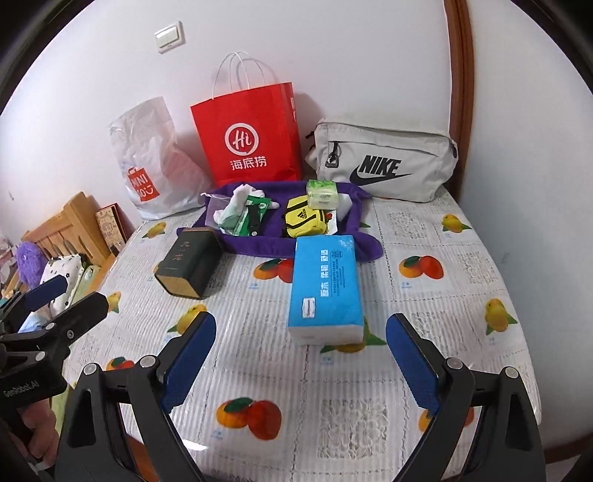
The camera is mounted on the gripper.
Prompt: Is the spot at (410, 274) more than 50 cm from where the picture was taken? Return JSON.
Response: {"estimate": false}

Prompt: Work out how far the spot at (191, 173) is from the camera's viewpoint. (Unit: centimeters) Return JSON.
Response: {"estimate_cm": 52.1}

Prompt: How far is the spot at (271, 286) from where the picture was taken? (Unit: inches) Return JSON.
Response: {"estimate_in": 14.3}

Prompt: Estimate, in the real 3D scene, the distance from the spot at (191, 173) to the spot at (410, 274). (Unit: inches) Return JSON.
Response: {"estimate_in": 21.8}

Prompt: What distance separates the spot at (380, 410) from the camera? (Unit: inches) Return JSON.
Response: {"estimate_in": 8.1}

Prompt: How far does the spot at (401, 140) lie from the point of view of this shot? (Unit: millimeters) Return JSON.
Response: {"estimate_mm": 434}

